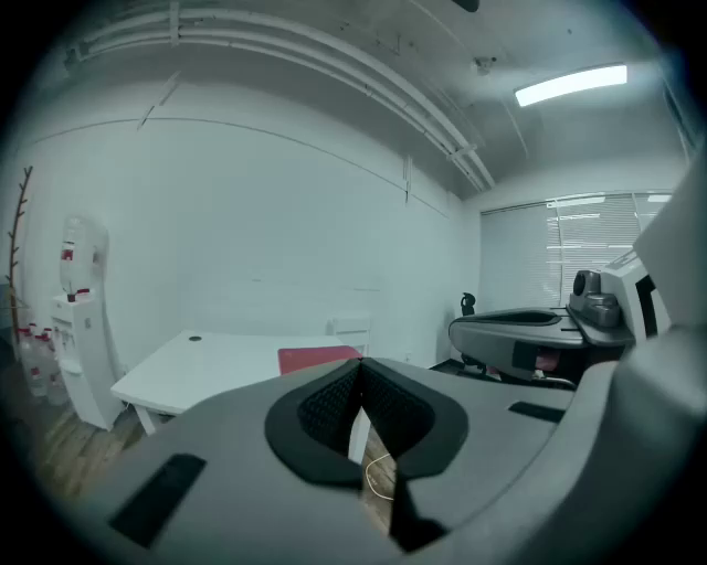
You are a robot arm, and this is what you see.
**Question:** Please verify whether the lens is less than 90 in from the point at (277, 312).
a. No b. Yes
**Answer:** b

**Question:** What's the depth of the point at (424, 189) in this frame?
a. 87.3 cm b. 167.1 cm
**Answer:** b

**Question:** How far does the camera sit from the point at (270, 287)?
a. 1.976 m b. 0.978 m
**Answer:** b

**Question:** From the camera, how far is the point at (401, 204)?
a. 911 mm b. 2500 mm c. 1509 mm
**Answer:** c

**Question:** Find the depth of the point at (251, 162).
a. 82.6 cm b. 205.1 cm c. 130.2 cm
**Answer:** a

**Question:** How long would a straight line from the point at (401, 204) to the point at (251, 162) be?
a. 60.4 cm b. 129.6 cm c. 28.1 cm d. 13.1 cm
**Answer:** b

